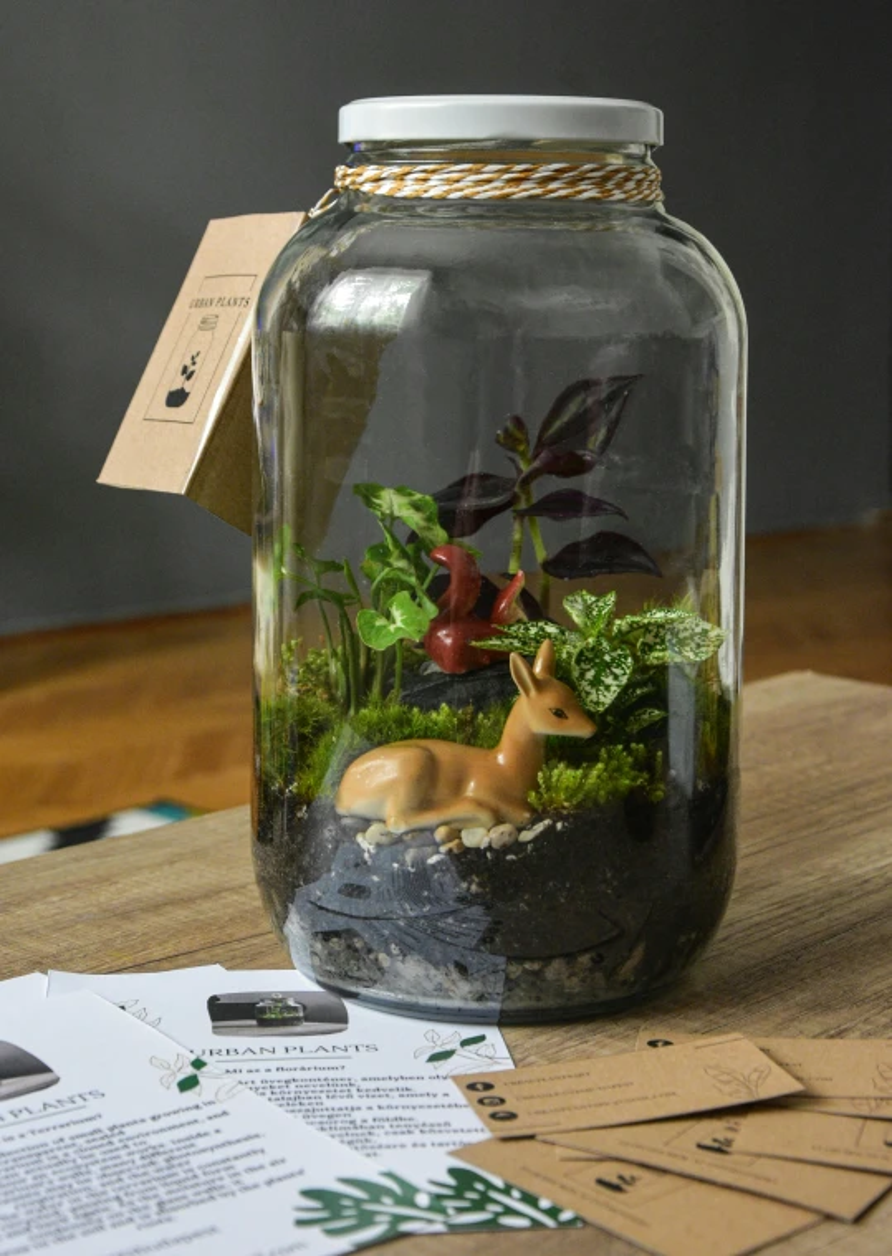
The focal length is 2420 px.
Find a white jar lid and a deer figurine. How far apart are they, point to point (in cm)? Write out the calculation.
White jar lid: pixel (500, 119), depth ~ 72.3 cm
Deer figurine: pixel (467, 770), depth ~ 72.5 cm
Offset in the image plane ~ 19.4 cm
Depth offset = 72.5 - 72.3 = 0.2 cm
Distance = sqrt(offset in the image plane**2 + depth offset**2) = sqrt(19.4**2 + 0.2**2) = 19.4 cm
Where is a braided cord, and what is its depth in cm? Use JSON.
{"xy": [500, 182], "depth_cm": 73.7}
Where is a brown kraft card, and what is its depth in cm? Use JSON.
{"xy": [624, 1088], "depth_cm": 69.6}
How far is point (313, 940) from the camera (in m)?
0.770
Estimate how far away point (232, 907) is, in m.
0.859
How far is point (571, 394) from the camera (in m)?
0.747
